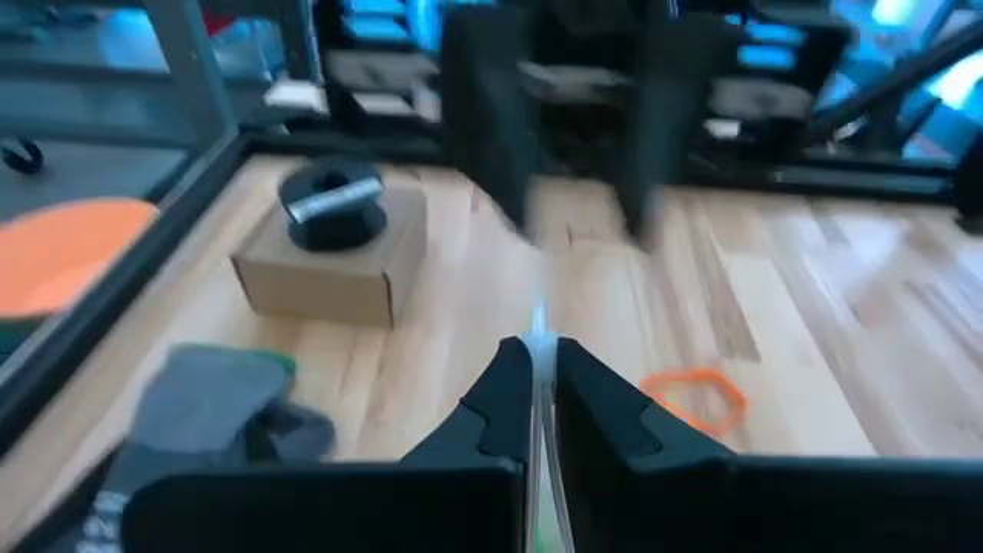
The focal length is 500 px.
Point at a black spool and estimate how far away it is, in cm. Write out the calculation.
Position in the image: (346, 223)
Opposite edges: (287, 210), (374, 199)
Span in the image = √((374 - 287)² + (210 - 199)²) = 88 px
True span ≈ 5.4 cm
Distance = focal length × true span / span in the image = 500 × 5.4 / 88 = 30.7 cm
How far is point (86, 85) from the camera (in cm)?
156.1
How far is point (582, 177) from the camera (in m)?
0.507
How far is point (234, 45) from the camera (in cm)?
184.1
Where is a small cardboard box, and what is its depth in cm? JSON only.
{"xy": [346, 286], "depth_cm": 32.5}
